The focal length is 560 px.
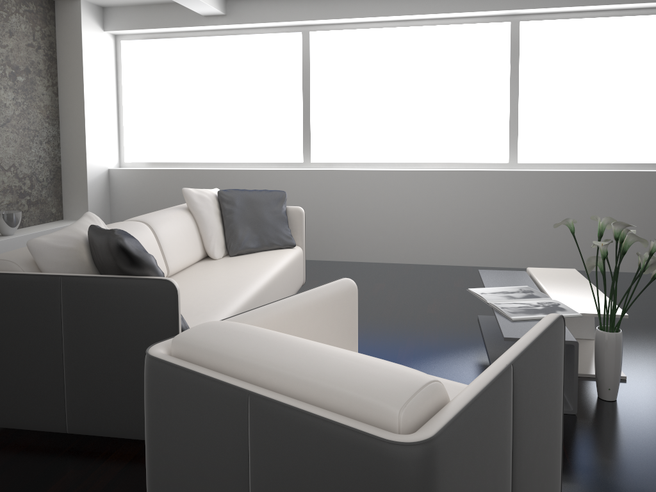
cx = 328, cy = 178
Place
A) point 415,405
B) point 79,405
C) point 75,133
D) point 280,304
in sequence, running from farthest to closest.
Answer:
point 75,133
point 79,405
point 280,304
point 415,405

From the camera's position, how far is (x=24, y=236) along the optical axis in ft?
15.3

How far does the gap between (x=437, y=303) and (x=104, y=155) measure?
12.1 ft

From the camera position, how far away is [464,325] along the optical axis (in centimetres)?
350

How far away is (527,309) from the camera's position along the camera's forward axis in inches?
107

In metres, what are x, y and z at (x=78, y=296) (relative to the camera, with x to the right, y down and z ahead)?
(-0.92, 0.44, 2.08)

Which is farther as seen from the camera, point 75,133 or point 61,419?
point 75,133

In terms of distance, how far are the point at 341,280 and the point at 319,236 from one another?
11.2 feet

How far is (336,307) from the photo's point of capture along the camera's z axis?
1.92m

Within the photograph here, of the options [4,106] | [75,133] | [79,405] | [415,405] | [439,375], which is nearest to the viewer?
[415,405]

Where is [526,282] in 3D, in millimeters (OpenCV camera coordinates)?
(1153, 608, 3281)

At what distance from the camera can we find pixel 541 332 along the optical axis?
1.45 m

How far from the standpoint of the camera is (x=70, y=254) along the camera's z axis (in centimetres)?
233

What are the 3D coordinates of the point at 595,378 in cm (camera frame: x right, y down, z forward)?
(129, 96, 271)

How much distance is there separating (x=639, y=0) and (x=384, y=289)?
125 inches

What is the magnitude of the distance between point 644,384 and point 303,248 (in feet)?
7.60

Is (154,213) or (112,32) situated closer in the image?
(154,213)

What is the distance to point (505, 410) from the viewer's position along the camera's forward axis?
1212 millimetres

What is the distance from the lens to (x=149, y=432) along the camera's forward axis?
4.31 ft

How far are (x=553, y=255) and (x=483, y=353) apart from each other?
2.26 metres

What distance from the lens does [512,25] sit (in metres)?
5.09

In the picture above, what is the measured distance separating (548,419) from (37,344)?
5.88ft

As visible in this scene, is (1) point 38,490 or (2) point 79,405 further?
(2) point 79,405
